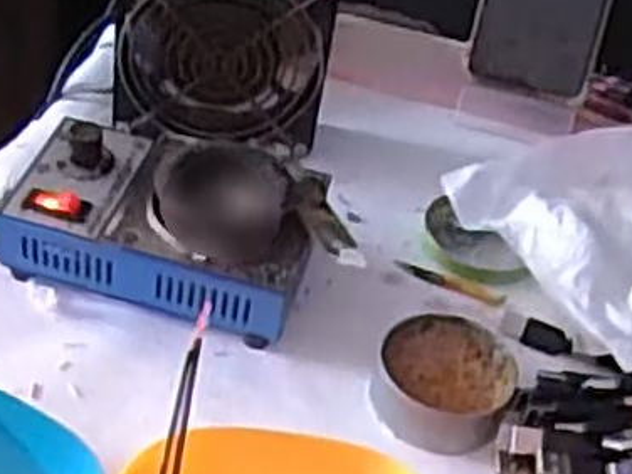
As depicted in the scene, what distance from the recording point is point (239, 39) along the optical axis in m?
0.628

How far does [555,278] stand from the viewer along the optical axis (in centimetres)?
58.5

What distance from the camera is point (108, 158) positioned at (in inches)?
22.91

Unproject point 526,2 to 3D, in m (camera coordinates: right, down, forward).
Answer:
(0.127, -0.142, 0.702)

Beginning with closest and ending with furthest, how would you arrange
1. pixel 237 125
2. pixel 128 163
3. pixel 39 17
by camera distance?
pixel 128 163 < pixel 237 125 < pixel 39 17

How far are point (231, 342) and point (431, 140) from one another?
21.0 centimetres

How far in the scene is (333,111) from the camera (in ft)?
2.284

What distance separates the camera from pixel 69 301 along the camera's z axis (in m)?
0.556

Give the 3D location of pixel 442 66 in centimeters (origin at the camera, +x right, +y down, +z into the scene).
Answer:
(8.0, -10.9, 73.3)

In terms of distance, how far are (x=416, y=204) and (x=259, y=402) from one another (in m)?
0.178

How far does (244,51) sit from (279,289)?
0.165 meters

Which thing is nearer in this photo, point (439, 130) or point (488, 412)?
point (488, 412)

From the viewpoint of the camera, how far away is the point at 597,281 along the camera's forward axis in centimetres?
58.4

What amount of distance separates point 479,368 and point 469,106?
230mm

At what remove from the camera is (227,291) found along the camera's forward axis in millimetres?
535

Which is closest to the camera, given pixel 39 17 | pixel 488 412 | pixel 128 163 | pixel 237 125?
pixel 488 412

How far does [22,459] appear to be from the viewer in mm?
472

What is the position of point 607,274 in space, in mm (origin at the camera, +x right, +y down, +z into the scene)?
(149, 20, 594)

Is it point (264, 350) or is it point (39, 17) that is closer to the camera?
point (264, 350)

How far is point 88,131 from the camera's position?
567 millimetres

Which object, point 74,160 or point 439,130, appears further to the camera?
point 439,130

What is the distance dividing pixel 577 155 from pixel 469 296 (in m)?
0.114
